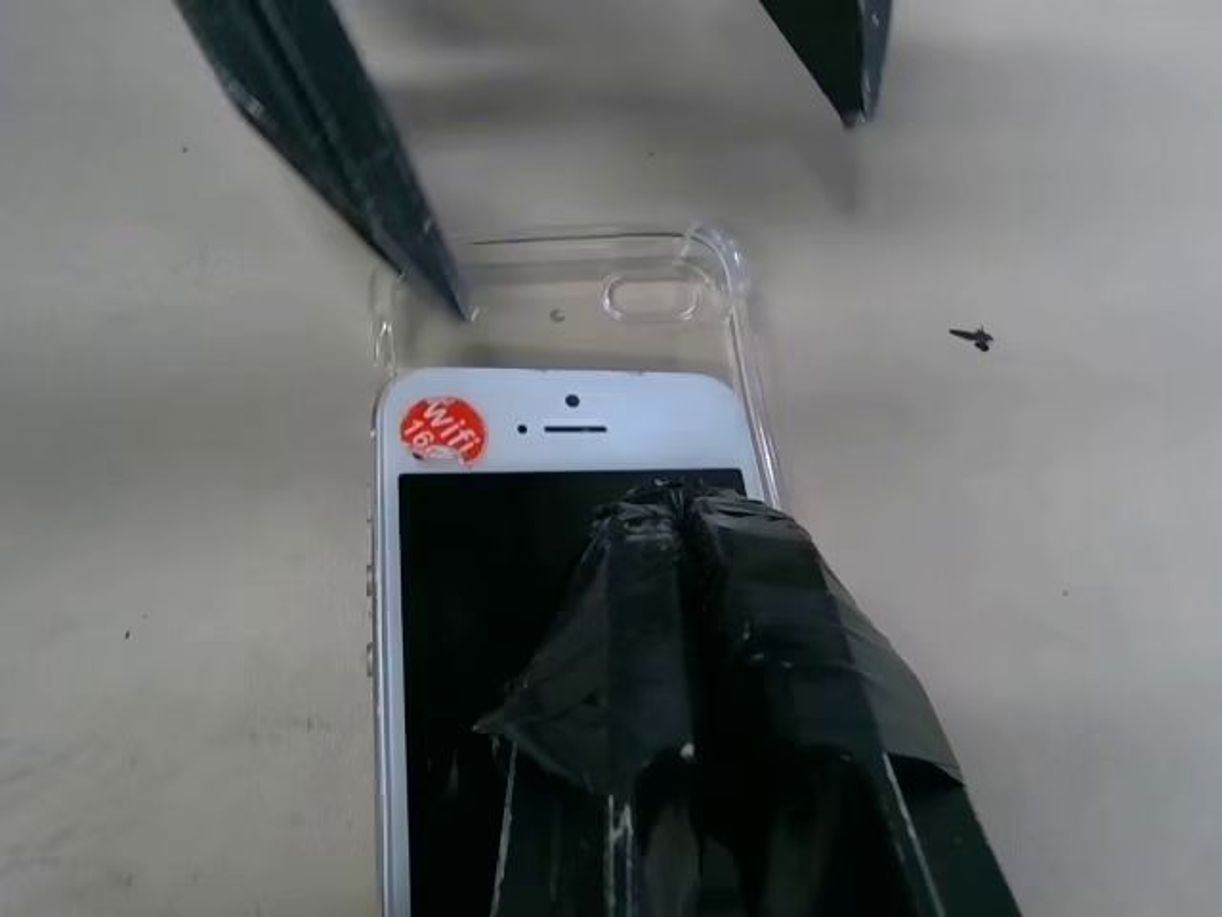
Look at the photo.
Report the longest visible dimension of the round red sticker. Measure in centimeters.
1.2 cm.
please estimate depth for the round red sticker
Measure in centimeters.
10.2 cm.
